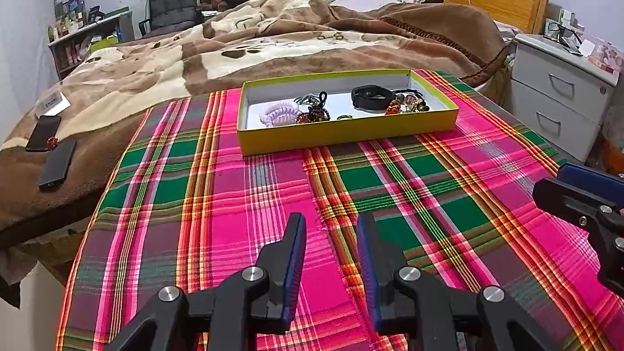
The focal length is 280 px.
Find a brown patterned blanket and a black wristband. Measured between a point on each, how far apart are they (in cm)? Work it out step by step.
Brown patterned blanket: at (270, 36), depth ≈ 106.2 cm
Black wristband: at (371, 98), depth ≈ 38.7 cm
Offset in the image plane ≈ 50.0 cm
Depth offset = 106.2 − 38.7 = 67.5 cm
Distance = √(offset in the image plane² + depth offset²) = √(50.0² + 67.5²) = 84.0 cm
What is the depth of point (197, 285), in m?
0.17
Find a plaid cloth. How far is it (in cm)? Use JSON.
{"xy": [187, 212], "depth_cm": 23.2}
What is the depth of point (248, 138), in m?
0.29
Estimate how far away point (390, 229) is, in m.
0.23
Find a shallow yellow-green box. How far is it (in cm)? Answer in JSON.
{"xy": [257, 138], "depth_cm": 29.8}
